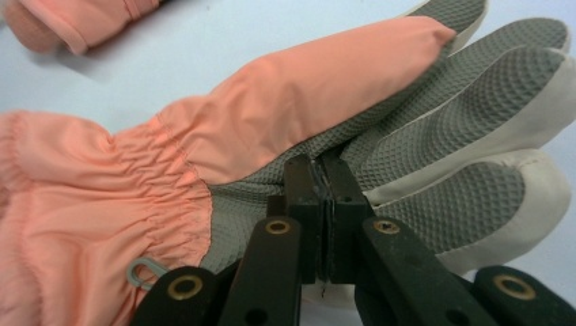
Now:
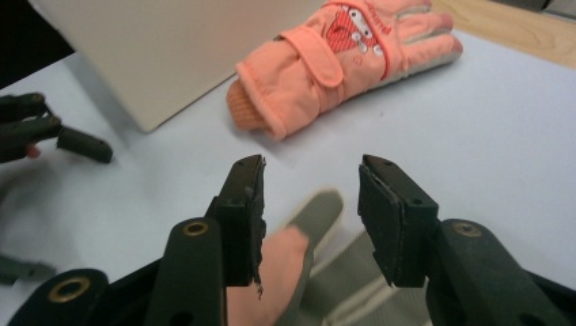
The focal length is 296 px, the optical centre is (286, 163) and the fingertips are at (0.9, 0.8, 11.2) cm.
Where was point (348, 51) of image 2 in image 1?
out of view
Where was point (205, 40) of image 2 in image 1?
out of view
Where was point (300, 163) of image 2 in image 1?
[116, 77]
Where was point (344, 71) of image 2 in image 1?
out of view
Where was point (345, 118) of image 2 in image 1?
[168, 21]
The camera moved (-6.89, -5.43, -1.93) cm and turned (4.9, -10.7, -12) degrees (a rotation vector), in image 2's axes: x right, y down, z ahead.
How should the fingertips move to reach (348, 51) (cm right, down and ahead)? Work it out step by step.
In image 1: out of view, so can't triangulate
Depth by eye ≈ 22.0 cm
Right of the camera = (x - centre x) × depth / focal length = (348 - 286) × 22.0 / 296 = 4.6 cm
Down from the camera = (y - centre y) × depth / focal length = (51 - 163) × 22.0 / 296 = -8.3 cm
From the fingertips = (right, down, depth) - fingertips = (4.6, -8.3, 22.0) - (0.9, 0.8, 11.2) = (3.7, -9.1, 10.8) cm
Between the fingers? no
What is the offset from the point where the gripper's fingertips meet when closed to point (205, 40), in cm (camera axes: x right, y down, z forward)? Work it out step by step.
In image 1: out of view, so can't triangulate
Depth by eye ≈ 25.6 cm
Right of the camera ≈ -7.1 cm
Down from the camera ≈ -10.8 cm
From the fingertips = (right, down, depth) - fingertips = (-7.1, -10.8, 25.6) - (0.9, 0.8, 11.2) = (-8.0, -11.6, 14.4) cm
Between the fingers? no
